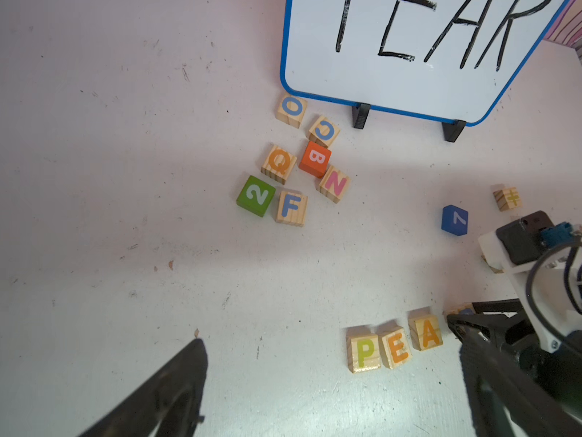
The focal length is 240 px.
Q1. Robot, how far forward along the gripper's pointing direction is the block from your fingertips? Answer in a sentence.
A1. Only counting the approach direction, the block is forward of the fingertip plane by 12.4 centimeters.

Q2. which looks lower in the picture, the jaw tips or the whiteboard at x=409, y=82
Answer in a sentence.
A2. In the picture, the jaw tips appear lower than the whiteboard at x=409, y=82.

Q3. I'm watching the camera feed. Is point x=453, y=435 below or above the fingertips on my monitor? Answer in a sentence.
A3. Point x=453, y=435 appears below the fingertips in the image.

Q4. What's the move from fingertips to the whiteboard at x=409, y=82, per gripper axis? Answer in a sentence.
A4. Relative to the gripper's fingertips, the whiteboard is positioned 10.6 centimeters right, 8.7 centimeters up and 27.8 centimeters forward.

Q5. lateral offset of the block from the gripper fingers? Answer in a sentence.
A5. To be in line with the block, the fingertips should slide 11.4 centimeters right.

